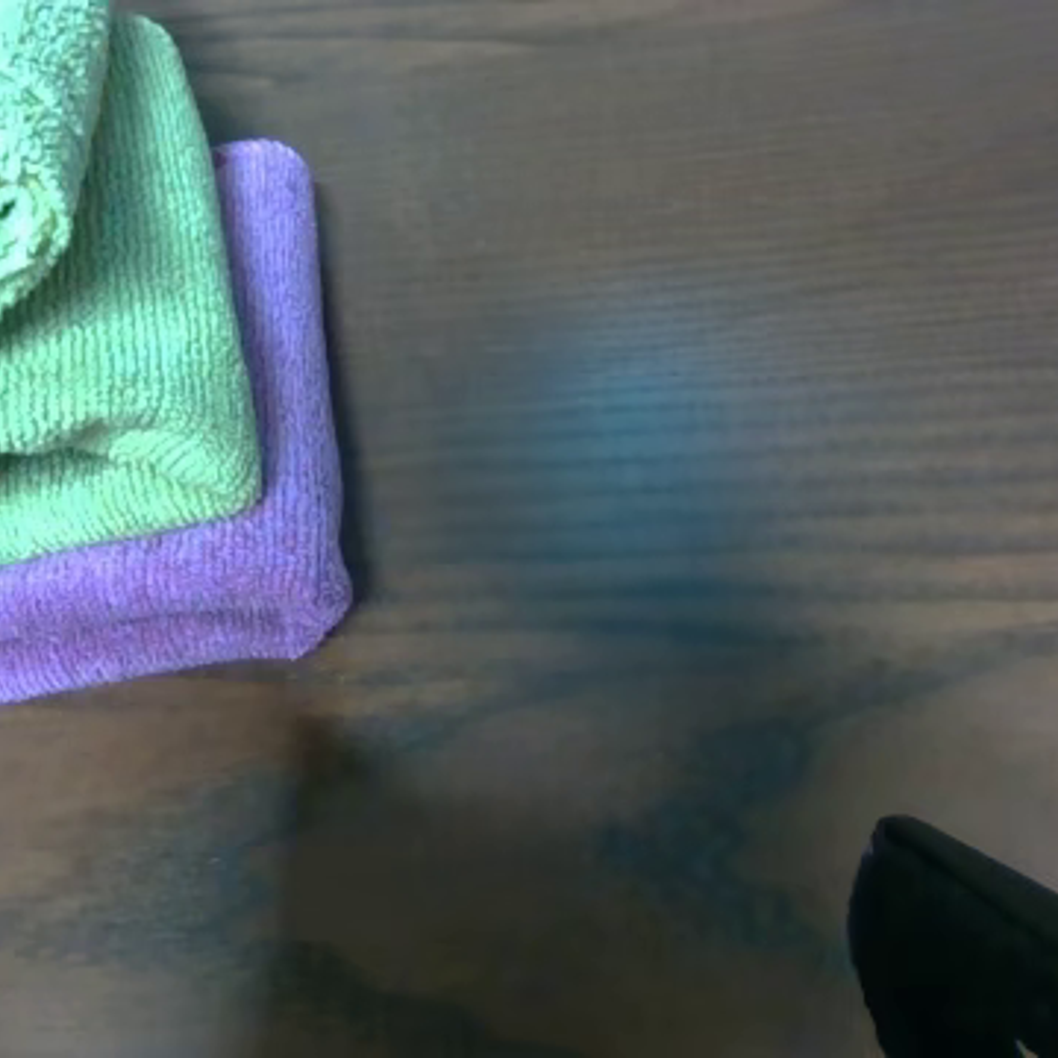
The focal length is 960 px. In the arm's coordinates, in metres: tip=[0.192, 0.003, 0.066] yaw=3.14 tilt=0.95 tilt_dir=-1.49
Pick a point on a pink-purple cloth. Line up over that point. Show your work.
Pink-purple cloth: pixel (224, 589)
Spot straight below the gripper: (440, 938)
Offset right in the picture ≈ -0.036 m
Offset up in the picture ≈ 0.055 m
Picture right, in the arm's axes = (cos(yaw), sin(yaw)) = (cos(3.14), sin(3.14)) = (-1.000, 0.002)
Picture up, in the arm's axes = (-sin(yaw), cos(yaw)) = (-0.002, -1.000)
Move = offset right × picture right + offset up × picture up = -0.036 × (-1.000, 0.002) + 0.055 × (-0.002, -1.000) = (0.036, -0.055) m
New position = tip + move = (0.192, 0.003) + (0.036, -0.055) = (0.228, -0.052) m
Distance to move = √(0.036² + (-0.055)²) = 0.066 m
Lined up before moving (within 0.02 m)? 0.066 ≥ 0.02, so no
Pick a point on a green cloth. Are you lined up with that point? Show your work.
Green cloth: pixel (69, 442)
Spot straight below the gripper: (440, 938)
Offset right in the picture ≈ -0.053 m
Offset up in the picture ≈ 0.067 m
Picture right, in the arm's axes = (cos(yaw), sin(yaw)) = (cos(3.14), sin(3.14)) = (-1.000, 0.002)
Picture up, in the arm's axes = (-sin(yaw), cos(yaw)) = (-0.002, -1.000)
Move = offset right × picture right + offset up × picture up = -0.053 × (-1.000, 0.002) + 0.067 × (-0.002, -1.000) = (0.053, -0.067) m
New position = tip + move = (0.192, 0.003) + (0.053, -0.067) = (0.245, -0.064) m
Distance to move = √(0.053² + (-0.067)²) = 0.085 m
Lined up (within 0.02 m)? 0.085 ≥ 0.02, so no
